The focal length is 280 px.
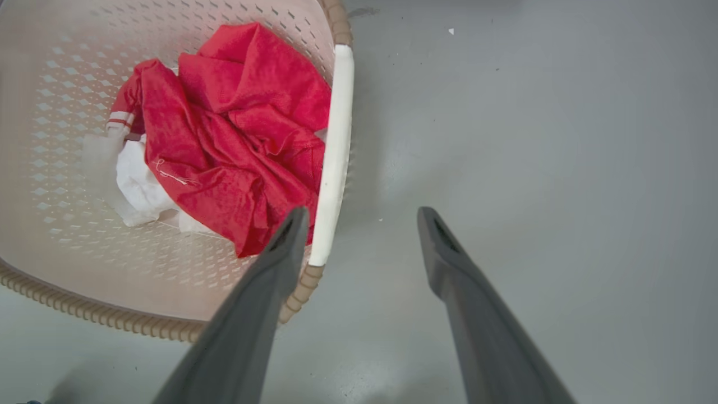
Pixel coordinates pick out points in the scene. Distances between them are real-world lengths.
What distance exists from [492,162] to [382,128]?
12.2 cm

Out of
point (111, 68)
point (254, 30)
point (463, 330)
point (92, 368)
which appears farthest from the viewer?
point (92, 368)

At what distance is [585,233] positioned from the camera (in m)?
0.284

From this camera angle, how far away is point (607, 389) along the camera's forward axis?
0.954 feet

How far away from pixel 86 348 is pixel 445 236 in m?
0.539

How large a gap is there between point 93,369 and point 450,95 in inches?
23.52

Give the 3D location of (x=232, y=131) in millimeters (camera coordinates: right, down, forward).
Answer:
(-114, -62, 252)

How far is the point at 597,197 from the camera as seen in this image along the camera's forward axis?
280mm

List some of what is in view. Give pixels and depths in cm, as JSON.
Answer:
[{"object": "basket", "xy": [67, 73], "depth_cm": 26.0}]

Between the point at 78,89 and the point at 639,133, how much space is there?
1.903ft

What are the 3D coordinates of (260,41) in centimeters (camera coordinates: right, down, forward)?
(-8.0, -13.1, 22.7)

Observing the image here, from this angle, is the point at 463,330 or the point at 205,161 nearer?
the point at 463,330

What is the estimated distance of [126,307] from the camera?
17.2cm

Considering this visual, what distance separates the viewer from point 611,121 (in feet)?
0.894

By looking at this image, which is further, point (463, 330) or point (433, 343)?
point (433, 343)

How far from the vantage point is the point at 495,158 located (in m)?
0.289

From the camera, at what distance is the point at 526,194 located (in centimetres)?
28.8

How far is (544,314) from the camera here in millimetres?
294
